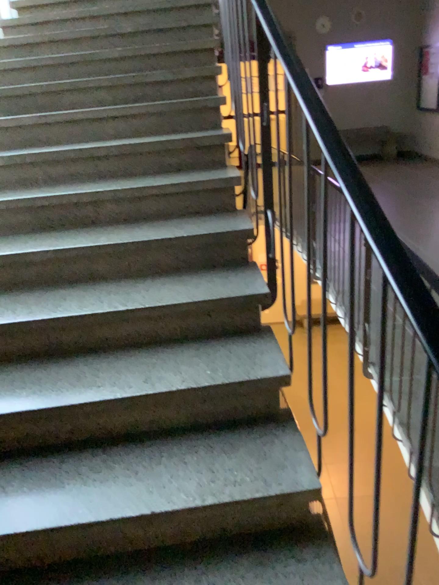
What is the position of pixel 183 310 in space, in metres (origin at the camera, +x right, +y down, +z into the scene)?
(-0.13, 0.09, 1.74)

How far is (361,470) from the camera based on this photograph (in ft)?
3.57

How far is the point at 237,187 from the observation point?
2150mm

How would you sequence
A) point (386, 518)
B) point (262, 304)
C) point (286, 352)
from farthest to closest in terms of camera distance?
point (262, 304) > point (286, 352) > point (386, 518)

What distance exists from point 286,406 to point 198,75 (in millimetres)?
2102

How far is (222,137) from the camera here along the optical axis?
2.48 meters

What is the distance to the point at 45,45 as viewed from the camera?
3.24m

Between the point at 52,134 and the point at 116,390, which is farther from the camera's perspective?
the point at 52,134

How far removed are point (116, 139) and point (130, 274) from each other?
3.12 feet

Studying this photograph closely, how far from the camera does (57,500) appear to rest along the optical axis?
1308mm

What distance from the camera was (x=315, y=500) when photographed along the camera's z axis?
133cm

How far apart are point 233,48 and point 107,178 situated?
2.76ft

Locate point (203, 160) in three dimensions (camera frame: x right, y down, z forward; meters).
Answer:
(-0.08, -0.64, 2.44)

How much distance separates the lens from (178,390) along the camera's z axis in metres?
1.49

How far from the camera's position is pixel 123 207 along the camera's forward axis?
2.18 meters

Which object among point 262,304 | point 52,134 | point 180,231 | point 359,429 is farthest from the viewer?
point 52,134

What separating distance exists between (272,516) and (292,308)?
23.7 inches

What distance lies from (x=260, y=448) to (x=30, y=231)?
1.40 meters

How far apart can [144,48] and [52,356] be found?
2.24 metres

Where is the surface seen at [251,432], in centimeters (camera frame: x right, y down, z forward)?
(10, 46, 151)

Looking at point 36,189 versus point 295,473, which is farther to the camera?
point 36,189

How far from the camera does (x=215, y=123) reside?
8.49ft
